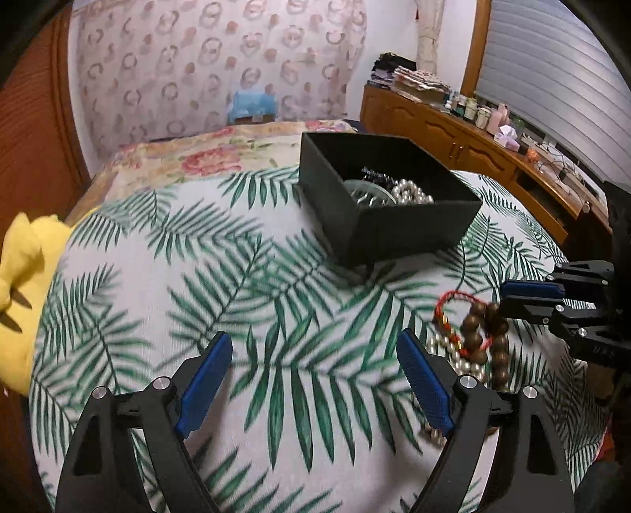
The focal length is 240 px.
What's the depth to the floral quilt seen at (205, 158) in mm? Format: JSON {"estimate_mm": 877}
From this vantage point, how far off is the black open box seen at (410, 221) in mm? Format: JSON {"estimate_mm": 155}
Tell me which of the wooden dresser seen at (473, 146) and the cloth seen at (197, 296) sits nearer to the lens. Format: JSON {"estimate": "cloth"}
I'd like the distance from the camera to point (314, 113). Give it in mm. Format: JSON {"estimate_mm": 1755}
